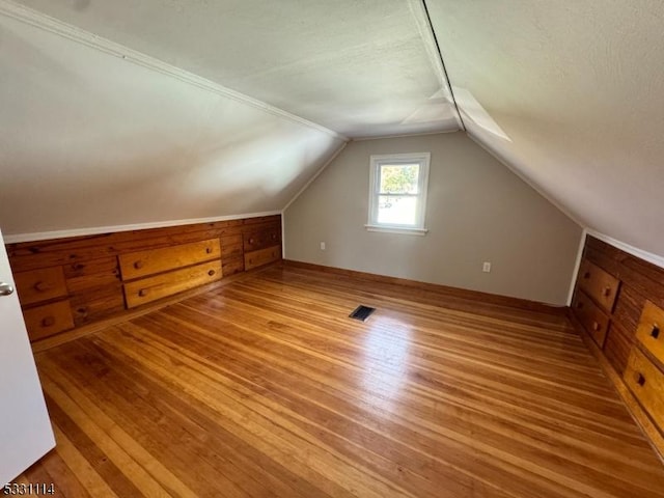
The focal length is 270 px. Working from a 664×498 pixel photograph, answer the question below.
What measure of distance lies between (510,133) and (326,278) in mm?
2820

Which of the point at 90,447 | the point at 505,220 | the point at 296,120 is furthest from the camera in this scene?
the point at 505,220

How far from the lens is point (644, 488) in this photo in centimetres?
120

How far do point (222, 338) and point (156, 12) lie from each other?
2129 mm

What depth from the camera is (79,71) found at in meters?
1.22

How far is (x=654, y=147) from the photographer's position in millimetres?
718

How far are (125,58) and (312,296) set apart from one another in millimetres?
2588

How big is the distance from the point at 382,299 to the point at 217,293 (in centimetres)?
200

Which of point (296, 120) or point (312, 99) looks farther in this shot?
point (296, 120)

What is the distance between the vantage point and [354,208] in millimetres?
3789

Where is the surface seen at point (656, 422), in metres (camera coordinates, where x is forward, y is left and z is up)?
(1.41, -1.68, -0.90)

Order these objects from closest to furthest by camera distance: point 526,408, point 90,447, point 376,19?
1. point 376,19
2. point 90,447
3. point 526,408

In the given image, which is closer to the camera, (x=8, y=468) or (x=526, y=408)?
(x=8, y=468)

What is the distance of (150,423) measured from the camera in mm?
1502

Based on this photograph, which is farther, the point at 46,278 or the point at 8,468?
the point at 46,278

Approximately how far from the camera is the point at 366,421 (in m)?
1.54

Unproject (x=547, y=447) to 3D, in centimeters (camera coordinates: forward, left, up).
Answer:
(138, -109, -101)

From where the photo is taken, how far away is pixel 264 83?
1.68 m

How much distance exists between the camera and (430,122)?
2703 mm

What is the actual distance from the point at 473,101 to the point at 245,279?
3.28m

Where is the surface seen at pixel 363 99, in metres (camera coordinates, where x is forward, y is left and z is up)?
(2.00, -0.23, 1.09)

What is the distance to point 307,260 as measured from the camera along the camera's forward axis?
4375mm

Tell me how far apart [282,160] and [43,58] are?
6.51 feet
